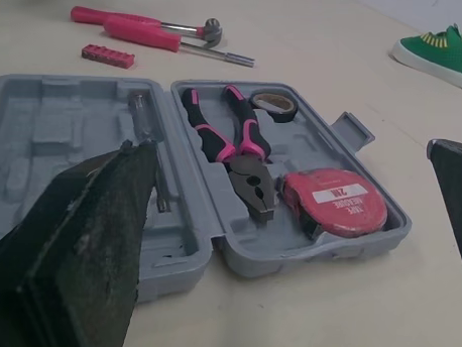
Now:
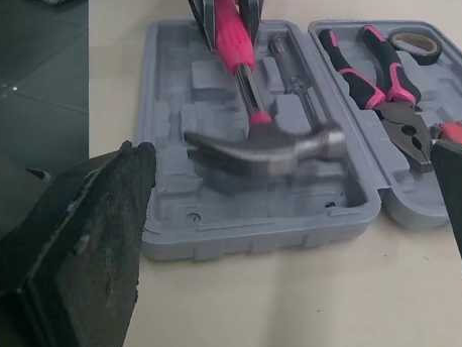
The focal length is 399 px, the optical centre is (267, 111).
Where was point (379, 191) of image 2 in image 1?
[213, 239]
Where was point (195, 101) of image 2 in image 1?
[33, 156]
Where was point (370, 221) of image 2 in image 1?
[200, 270]
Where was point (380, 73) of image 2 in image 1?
[238, 129]
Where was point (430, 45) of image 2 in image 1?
[287, 105]
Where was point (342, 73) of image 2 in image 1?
[197, 128]
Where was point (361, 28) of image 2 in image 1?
[224, 88]
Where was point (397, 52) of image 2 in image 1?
[255, 110]
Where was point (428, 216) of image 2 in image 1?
[260, 261]
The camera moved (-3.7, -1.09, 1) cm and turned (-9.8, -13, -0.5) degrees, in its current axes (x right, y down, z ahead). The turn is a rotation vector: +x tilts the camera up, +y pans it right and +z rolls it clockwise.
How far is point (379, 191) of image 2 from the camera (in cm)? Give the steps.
Same point in image 1: (213, 239)
Lens distortion: small
Without the rotation = (213, 239) rotated by (9.8, 13, 0.5) degrees = (304, 166)
Parallax in x = 304 - 379 = -75 px
Pixels from centre = 304 - 267 = 37 px
Depth = (focal length * move right - pixels from centre * move ahead) / parallax = (399 * (-3.7) - 37 * 1) / (-75) = (-1476.3 - 37) / (-75) = -1513.3 / (-75) = 20.2 cm
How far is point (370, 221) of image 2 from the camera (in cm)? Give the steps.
Same point in image 1: (200, 270)
Lens distortion: small
Without the rotation = (200, 270) rotated by (9.8, 13, 0.5) degrees = (291, 194)
Parallax in x = 291 - 370 = -79 px
Pixels from centre = 291 - 267 = 24 px
Depth = (focal length * move right - pixels from centre * move ahead) / parallax = (399 * (-3.7) - 24 * 1) / (-79) = (-1476.3 - 24) / (-79) = -1500.3 / (-79) = 19.0 cm
